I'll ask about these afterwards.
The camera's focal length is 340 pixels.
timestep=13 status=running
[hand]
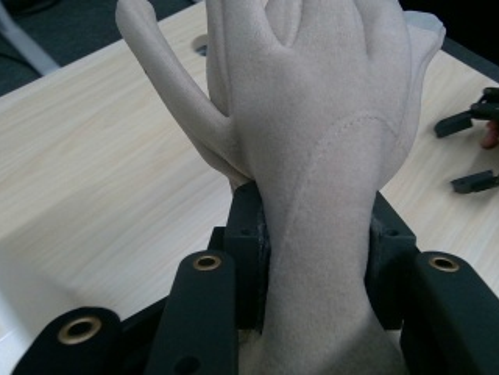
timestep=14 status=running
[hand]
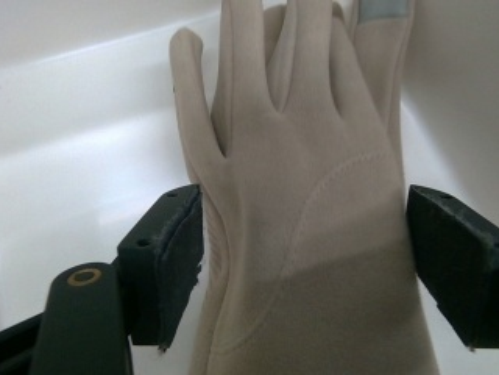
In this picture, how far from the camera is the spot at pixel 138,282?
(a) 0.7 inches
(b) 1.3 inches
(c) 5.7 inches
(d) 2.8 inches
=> d
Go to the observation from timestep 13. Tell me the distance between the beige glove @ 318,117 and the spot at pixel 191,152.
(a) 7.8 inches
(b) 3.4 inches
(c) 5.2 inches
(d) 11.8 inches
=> d
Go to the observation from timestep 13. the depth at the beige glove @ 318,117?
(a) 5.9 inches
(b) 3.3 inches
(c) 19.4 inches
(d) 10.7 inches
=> b
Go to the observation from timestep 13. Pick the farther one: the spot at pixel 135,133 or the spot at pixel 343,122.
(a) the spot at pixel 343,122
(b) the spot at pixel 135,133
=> b
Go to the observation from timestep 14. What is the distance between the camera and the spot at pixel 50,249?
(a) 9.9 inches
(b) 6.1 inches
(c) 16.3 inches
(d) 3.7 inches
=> b
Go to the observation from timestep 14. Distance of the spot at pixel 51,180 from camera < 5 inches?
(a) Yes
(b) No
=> b
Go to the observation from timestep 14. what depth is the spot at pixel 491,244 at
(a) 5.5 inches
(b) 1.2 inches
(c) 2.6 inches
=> c
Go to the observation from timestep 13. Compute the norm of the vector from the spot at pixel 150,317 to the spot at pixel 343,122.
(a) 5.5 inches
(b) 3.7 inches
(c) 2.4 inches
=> c
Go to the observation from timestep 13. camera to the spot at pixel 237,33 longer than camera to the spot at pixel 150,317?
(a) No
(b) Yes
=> b
